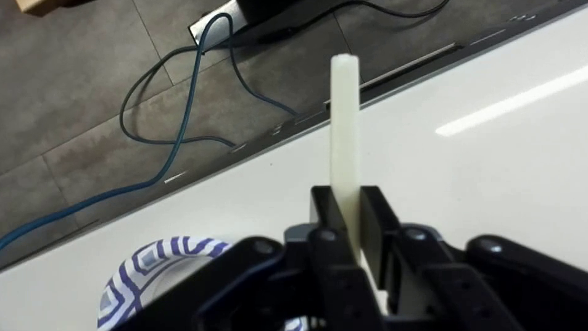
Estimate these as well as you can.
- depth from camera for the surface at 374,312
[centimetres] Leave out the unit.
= 9.1
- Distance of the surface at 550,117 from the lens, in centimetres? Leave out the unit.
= 29.6
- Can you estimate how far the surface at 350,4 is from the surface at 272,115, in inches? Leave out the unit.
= 13.5
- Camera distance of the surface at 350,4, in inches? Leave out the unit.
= 44.7
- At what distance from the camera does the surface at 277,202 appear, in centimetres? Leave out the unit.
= 32.7
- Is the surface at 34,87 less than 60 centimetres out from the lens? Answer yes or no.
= no
